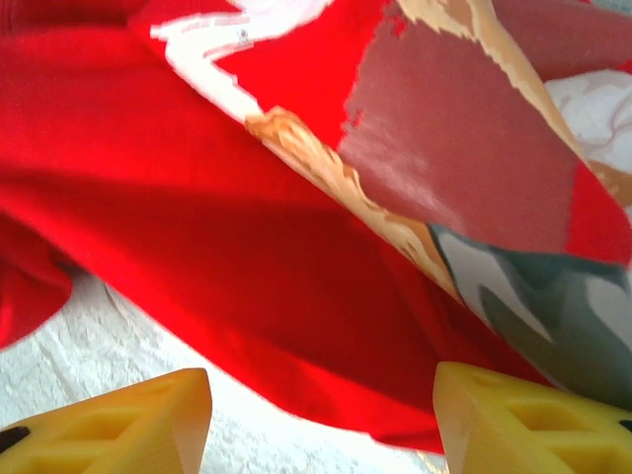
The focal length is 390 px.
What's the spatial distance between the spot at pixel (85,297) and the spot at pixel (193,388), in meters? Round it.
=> 0.17 meters
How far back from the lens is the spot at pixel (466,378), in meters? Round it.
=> 0.08 meters
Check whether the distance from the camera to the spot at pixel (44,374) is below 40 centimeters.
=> yes
